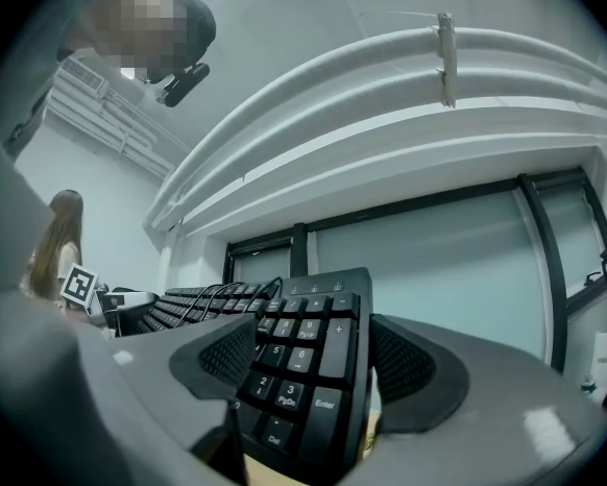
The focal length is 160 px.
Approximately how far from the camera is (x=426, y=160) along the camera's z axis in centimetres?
57.0

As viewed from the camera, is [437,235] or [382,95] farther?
[437,235]

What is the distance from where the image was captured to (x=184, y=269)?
154.5 cm

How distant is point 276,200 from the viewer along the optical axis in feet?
3.295

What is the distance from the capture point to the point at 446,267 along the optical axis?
673 millimetres

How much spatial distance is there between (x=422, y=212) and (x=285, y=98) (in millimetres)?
959

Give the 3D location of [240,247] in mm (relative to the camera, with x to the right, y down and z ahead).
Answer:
(-624, 49, 1508)

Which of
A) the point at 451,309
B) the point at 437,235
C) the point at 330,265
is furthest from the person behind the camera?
the point at 330,265

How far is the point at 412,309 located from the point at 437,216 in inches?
22.42

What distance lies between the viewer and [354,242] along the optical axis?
3.314ft

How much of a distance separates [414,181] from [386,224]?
32.0 cm

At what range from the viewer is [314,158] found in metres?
0.805

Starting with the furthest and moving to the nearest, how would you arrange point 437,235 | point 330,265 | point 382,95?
point 330,265 → point 437,235 → point 382,95

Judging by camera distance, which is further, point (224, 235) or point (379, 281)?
point (224, 235)

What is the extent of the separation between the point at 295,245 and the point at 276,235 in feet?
0.736

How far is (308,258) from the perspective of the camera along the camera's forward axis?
3.820ft

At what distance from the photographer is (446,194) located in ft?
2.322

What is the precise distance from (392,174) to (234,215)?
3.811ft

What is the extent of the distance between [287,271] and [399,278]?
801mm

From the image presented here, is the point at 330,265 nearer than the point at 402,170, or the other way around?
the point at 402,170

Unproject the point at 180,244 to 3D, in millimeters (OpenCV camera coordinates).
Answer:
(-1563, 34, 1743)

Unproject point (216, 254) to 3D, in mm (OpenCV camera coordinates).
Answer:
(-881, 126, 1493)

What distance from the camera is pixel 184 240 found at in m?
1.765
